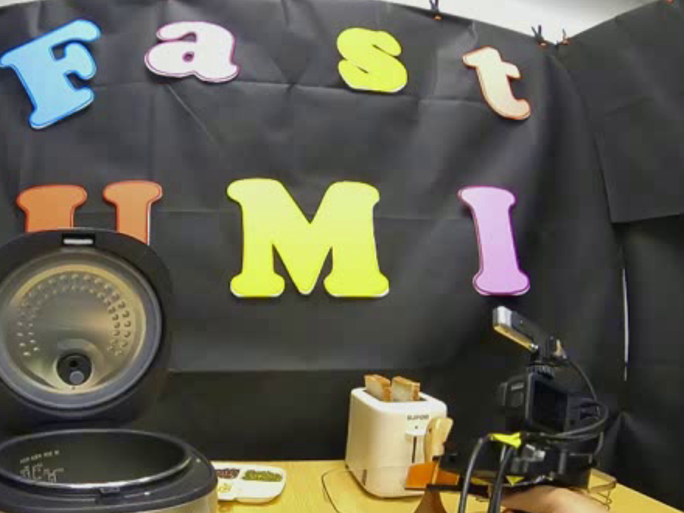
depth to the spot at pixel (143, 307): 501 millimetres
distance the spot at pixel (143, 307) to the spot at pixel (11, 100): 889 millimetres
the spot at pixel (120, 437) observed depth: 470 millimetres
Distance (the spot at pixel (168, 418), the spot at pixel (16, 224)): 596 millimetres
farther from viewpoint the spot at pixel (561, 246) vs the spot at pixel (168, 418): the spot at pixel (561, 246)
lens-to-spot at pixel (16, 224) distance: 917 millimetres
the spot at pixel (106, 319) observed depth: 497 millimetres
